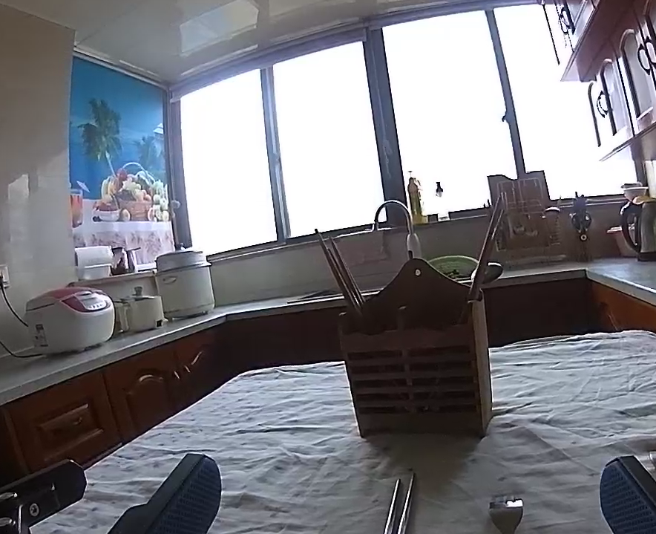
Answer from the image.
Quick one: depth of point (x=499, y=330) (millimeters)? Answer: 1511 mm
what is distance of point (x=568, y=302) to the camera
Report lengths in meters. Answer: 1.409 m
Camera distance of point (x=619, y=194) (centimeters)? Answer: 195.7 cm
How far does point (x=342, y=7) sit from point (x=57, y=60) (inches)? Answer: 58.3 in
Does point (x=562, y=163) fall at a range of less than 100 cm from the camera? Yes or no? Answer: No
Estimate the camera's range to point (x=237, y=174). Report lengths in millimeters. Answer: 2700 mm
